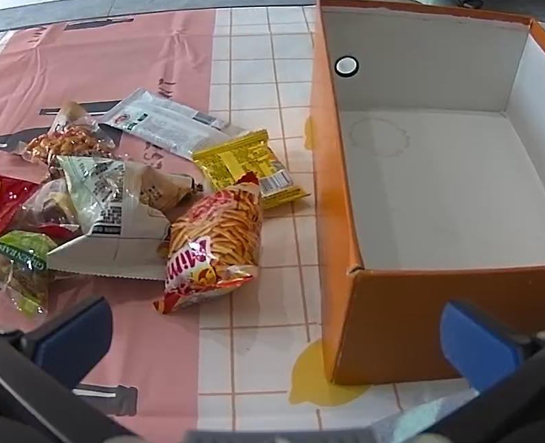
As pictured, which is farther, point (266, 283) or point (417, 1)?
point (417, 1)

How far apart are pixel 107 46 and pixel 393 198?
411 millimetres

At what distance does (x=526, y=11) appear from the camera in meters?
1.761

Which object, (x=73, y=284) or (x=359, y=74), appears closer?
(x=73, y=284)

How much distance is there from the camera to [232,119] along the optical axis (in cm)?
50.6

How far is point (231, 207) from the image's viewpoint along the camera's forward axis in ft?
1.121

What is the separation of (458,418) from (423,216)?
365mm

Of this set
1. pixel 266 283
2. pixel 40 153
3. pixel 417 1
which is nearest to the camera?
pixel 266 283

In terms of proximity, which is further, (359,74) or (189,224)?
(359,74)

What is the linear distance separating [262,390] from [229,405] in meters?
0.023

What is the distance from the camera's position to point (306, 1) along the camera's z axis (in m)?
1.702

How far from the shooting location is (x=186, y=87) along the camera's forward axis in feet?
1.786

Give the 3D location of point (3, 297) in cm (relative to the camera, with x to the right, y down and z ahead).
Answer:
(-20.6, 6.2, 35.2)

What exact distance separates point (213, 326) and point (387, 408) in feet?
0.422

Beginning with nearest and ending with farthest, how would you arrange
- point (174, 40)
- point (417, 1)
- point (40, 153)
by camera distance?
point (40, 153), point (174, 40), point (417, 1)

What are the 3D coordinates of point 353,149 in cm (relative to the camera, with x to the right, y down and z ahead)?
(7.6, -6.7, 47.2)

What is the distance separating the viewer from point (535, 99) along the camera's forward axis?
44.7 centimetres

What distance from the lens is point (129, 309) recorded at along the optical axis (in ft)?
1.152

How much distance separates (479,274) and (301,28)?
50.0 centimetres

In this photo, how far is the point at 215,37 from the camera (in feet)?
2.003

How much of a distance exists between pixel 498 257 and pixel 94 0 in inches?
71.82

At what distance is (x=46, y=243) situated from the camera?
0.339 m

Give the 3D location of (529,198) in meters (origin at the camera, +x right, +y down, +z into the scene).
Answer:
(0.237, -0.018, 0.430)
